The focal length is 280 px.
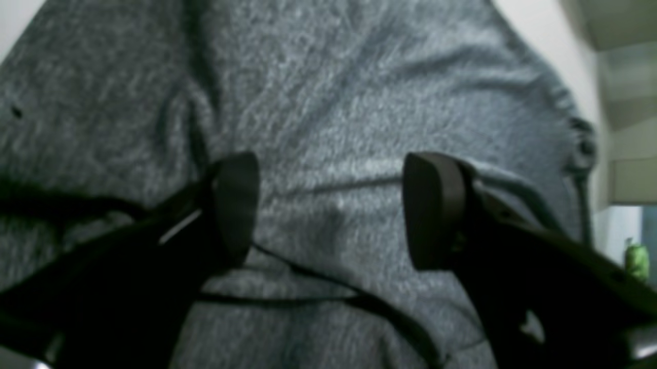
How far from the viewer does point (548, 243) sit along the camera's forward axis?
59 mm

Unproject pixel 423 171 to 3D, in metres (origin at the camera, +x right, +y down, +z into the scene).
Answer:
(0.029, -0.005, 0.090)

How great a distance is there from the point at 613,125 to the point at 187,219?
872mm

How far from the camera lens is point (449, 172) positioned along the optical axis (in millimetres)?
81

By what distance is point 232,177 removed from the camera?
8.6 centimetres

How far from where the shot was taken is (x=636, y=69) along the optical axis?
0.64 meters

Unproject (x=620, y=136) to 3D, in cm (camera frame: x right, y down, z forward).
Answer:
(68.2, -12.2, 65.1)

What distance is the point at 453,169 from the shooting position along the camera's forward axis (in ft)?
0.27

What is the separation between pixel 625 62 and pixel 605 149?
273 millimetres

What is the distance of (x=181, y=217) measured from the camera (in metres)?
0.07

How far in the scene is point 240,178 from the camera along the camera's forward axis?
91 mm

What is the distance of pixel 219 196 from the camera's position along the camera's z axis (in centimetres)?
7.9

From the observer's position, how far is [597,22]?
549 mm

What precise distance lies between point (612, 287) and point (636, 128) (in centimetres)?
89.6

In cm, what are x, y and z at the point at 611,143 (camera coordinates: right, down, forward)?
(61.8, -9.8, 61.1)
